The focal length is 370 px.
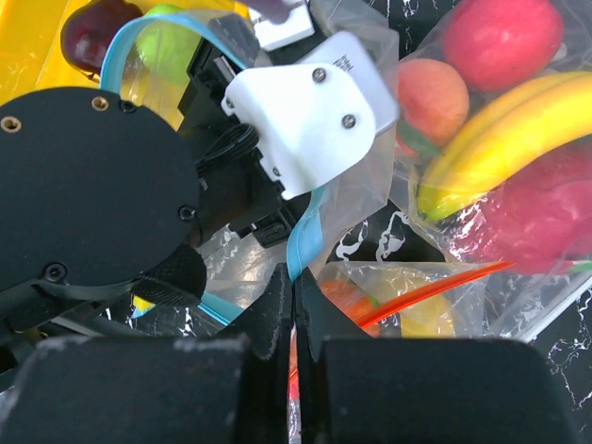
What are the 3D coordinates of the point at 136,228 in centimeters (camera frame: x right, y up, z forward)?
(-4.7, -0.2, 10.8)

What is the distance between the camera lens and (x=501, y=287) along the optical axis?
0.31 meters

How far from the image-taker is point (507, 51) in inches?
10.15

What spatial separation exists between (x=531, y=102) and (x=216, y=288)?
1.131 ft

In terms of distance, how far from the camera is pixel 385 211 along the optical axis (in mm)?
362

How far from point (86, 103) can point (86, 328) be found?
18.73 inches

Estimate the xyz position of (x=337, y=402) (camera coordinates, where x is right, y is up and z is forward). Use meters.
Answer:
(0.004, -0.016, 0.032)

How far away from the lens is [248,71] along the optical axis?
13.6 cm

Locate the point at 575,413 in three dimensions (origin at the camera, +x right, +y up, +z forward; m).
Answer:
(0.265, -0.181, 0.343)

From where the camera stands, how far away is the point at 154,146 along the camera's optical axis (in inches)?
4.41

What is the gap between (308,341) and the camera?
7.6 centimetres

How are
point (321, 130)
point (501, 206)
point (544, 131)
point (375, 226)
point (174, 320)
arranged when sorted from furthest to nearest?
point (174, 320) → point (375, 226) → point (501, 206) → point (544, 131) → point (321, 130)

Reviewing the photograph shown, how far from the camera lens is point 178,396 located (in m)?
0.03

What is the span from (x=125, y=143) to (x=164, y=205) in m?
0.02

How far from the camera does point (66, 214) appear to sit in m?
0.10

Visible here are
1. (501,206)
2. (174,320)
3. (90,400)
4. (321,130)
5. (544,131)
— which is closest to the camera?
(90,400)

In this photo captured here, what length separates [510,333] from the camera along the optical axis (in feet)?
0.97

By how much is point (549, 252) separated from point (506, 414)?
0.27 m

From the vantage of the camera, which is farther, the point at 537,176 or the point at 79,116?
the point at 537,176

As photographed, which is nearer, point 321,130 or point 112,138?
point 112,138

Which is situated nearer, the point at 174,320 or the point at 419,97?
the point at 419,97

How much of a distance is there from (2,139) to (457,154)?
0.26 meters

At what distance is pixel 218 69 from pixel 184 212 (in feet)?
0.31
